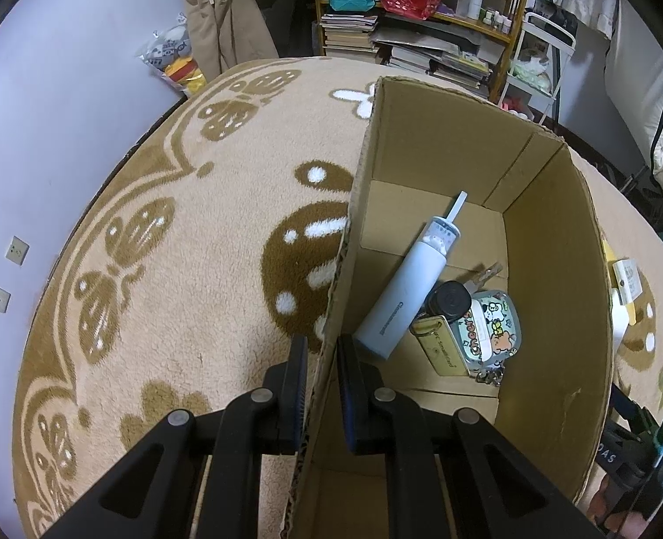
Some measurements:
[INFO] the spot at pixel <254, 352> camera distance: 0.182 m
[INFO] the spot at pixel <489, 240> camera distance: 0.208 m
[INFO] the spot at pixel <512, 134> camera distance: 0.139 m
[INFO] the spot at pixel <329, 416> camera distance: 0.159 m
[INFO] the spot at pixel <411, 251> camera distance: 0.181 m
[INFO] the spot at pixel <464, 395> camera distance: 0.168 m
